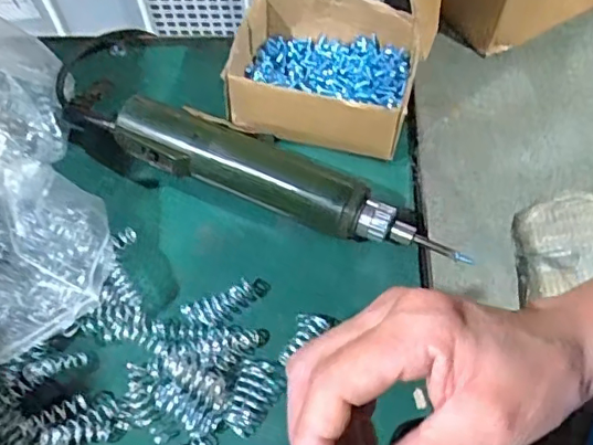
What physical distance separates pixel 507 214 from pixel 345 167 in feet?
2.79

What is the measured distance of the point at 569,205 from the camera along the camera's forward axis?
60.9 cm

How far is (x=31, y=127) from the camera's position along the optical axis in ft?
1.47

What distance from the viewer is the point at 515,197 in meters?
1.24

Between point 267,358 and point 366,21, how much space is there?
0.27 metres

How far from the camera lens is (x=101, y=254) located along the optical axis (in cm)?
41.1

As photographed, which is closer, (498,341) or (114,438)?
(498,341)

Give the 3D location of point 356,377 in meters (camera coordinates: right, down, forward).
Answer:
(0.021, 0.055, 0.221)

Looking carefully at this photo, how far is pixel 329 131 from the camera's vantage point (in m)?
0.44

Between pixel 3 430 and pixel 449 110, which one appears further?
pixel 449 110

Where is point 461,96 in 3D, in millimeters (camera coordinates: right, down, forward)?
(365, -279, 1392)

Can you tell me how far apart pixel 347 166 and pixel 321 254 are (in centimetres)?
7.4

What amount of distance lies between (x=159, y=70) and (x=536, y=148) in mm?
982

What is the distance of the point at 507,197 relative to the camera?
1237mm

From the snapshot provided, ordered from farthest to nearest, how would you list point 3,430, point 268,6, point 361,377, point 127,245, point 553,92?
point 553,92 → point 268,6 → point 127,245 → point 3,430 → point 361,377

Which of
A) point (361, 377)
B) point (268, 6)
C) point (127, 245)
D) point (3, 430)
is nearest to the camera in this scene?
point (361, 377)

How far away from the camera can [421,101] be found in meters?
1.44

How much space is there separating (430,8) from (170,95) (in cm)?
73.7

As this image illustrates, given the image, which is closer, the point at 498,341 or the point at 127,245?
the point at 498,341

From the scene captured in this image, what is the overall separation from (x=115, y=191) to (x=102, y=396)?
14.5 centimetres

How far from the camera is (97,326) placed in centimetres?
40.0

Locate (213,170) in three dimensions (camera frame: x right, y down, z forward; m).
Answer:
(-0.056, -0.035, 0.427)

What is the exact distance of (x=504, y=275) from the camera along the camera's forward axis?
1168 millimetres
